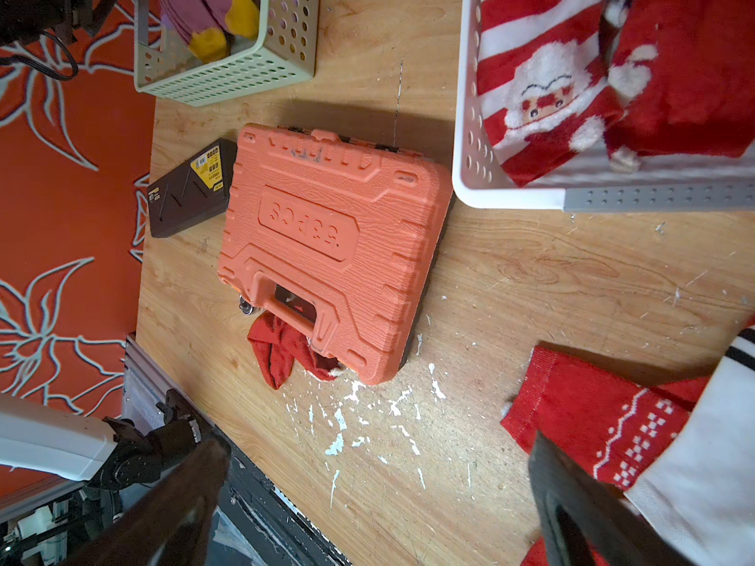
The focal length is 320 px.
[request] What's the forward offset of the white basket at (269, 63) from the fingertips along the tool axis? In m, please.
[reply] That'd be 0.345 m.
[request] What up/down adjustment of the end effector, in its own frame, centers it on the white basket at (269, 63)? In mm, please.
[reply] You'd move 127 mm up.
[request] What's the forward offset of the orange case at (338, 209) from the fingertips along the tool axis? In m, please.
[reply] That'd be 0.228 m.
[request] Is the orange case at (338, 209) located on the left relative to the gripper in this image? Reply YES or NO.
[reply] YES
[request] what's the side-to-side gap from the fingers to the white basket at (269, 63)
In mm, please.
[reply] About 122 mm left, I think.
